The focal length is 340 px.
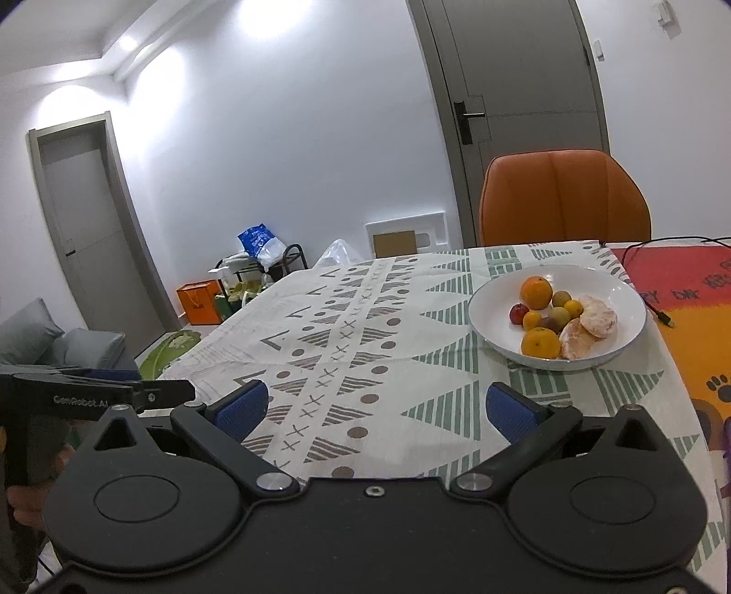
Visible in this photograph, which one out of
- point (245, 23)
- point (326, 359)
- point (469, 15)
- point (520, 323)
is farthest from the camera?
point (245, 23)

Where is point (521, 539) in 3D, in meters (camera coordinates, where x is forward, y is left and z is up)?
(0.040, -0.023, -0.037)

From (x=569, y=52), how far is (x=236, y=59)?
6.407 ft

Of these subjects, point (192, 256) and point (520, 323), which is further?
point (192, 256)

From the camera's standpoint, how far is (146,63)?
1.746 m

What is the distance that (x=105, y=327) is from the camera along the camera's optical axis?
2.035m

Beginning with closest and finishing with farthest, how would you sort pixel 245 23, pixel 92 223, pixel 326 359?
1. pixel 326 359
2. pixel 245 23
3. pixel 92 223

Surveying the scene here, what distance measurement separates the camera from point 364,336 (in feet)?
1.465

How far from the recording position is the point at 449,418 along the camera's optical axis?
0.284 m

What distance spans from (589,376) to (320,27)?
2.070 metres

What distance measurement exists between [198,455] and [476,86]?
185.0cm

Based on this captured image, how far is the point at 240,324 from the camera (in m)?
0.578

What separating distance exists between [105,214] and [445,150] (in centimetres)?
257.2

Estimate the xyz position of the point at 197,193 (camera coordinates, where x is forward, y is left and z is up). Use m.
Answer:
(2.187, 1.316, 0.797)

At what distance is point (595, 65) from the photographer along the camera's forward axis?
1.135 meters

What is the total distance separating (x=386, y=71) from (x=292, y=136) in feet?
2.225

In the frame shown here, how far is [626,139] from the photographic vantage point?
3.674 feet

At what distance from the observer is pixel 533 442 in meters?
0.068

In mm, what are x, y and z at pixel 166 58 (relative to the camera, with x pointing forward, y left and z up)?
(1705, 1579, 1834)

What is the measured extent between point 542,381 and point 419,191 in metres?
1.641

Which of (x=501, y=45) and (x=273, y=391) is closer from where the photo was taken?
(x=273, y=391)

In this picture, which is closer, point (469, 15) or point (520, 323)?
point (520, 323)

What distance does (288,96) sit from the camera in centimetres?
170.4
